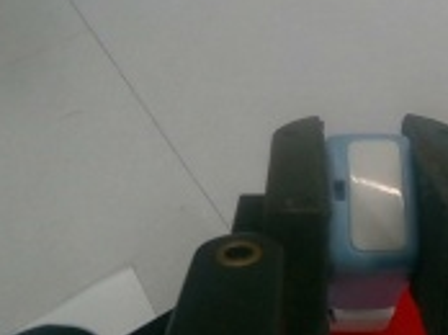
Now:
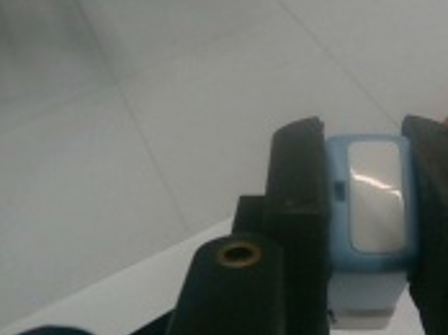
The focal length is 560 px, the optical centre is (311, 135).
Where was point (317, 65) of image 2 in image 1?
[120, 114]
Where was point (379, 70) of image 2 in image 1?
[201, 122]
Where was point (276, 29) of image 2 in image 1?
[73, 60]
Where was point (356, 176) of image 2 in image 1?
moved
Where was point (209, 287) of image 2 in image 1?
on the gripper
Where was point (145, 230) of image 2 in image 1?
out of view
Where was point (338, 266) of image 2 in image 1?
on the gripper
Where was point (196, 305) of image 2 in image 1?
on the gripper
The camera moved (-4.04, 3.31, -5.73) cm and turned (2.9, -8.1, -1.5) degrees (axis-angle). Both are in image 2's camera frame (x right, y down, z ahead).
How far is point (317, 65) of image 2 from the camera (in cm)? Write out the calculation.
In image 1: (120, 114)
Lens distortion: small
Corrected for the turn = (120, 114) rotated by (-2.9, 8.1, 1.5) degrees = (205, 139)
Shift in x = 205 - 317 = -112 px
Pixels from centre = 205 - 311 = -106 px
Depth = (focal length · move right - pixels from centre · move ahead) / shift = (560 · (-4.04) - (-106) · (-5.73)) / (-112) = (-2262.4 - 607.38) / (-112) = -2869.78 / (-112) = 25.6 cm
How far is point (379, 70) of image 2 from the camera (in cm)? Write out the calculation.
In image 1: (201, 122)
Lens distortion: small
Corrected for the turn = (201, 122) rotated by (-2.9, 8.1, 1.5) degrees = (282, 149)
Shift in x = 282 - 379 = -97 px
Pixels from centre = 282 - 311 = -29 px
Depth = (focal length · move right - pixels from centre · move ahead) / shift = (560 · (-4.04) - (-29) · (-5.73)) / (-97) = (-2262.4 - 166.17) / (-97) = -2428.57 / (-97) = 25.0 cm
